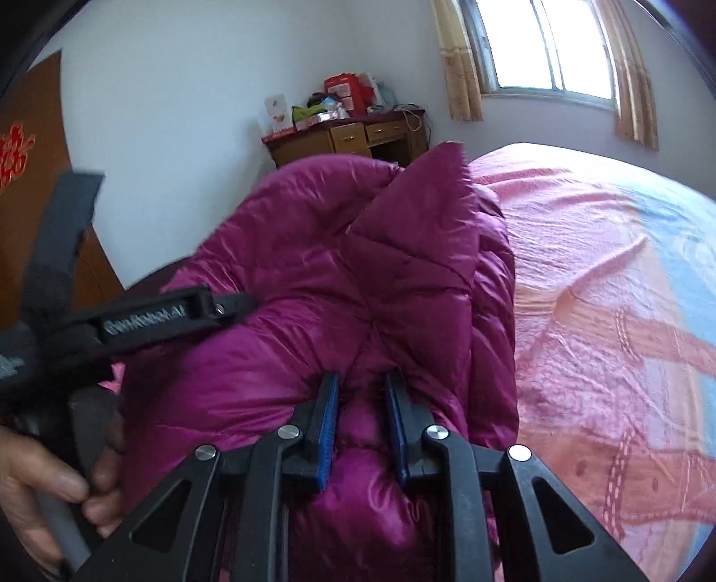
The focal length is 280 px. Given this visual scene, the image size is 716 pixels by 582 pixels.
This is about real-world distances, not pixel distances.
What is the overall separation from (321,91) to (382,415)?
2309mm

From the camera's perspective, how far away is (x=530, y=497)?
4.8 centimetres

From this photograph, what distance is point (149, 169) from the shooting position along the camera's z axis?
40.92 inches

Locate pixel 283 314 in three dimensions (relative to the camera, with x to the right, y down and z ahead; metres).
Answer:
(-0.042, 0.005, 0.148)

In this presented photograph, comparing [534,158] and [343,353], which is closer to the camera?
[343,353]

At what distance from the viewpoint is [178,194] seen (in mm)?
1233

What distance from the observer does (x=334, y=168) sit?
21.2 centimetres

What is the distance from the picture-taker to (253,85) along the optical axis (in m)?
1.276

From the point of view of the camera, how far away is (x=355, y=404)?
109 millimetres

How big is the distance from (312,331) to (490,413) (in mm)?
93

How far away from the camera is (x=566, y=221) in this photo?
0.818 ft

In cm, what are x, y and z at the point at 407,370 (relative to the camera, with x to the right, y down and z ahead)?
(2.0, 2.7, 11.4)

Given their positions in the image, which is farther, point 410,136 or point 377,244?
point 410,136

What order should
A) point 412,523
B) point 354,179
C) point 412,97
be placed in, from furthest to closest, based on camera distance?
point 412,97
point 354,179
point 412,523

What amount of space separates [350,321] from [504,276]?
83 mm

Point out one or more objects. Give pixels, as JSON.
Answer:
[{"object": "wooden door", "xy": [27, 188]}]

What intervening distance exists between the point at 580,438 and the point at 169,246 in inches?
68.58

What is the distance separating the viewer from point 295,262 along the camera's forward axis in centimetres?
17.5
